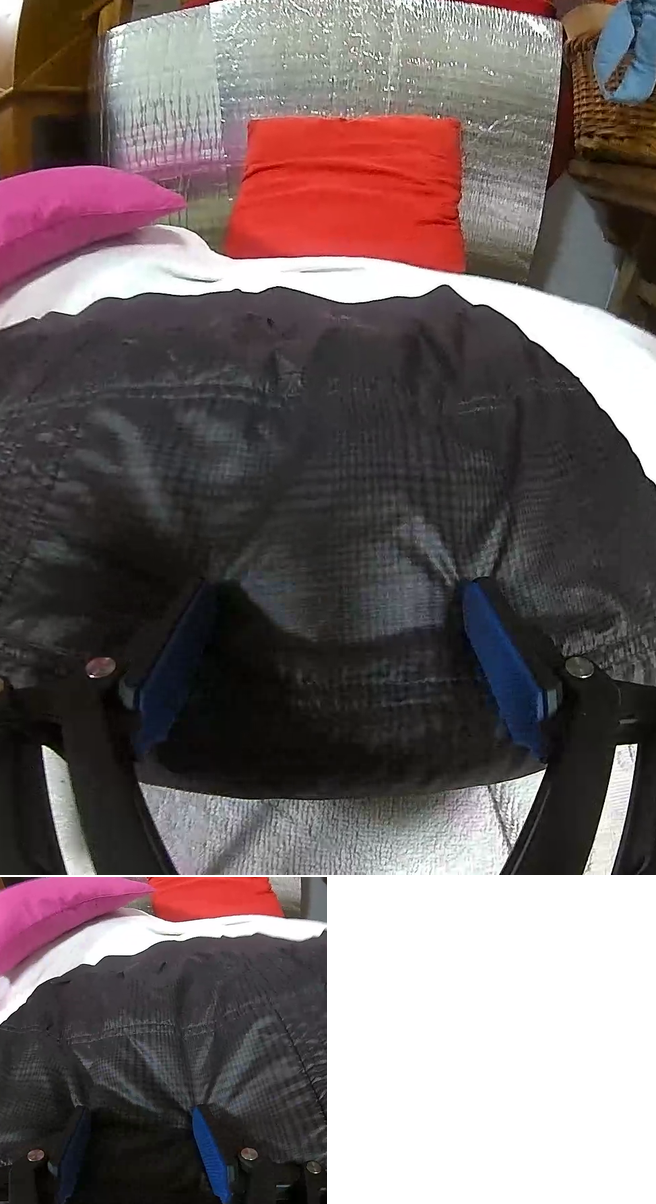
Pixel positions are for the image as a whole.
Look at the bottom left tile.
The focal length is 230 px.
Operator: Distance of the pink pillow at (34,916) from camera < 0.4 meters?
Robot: yes
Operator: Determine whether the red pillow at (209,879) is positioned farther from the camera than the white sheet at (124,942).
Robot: yes
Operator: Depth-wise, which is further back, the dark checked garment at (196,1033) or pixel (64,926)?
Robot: pixel (64,926)
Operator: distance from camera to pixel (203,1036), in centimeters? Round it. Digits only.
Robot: 14
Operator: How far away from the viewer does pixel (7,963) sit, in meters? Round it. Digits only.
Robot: 0.29
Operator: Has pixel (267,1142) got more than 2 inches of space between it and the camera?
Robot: yes
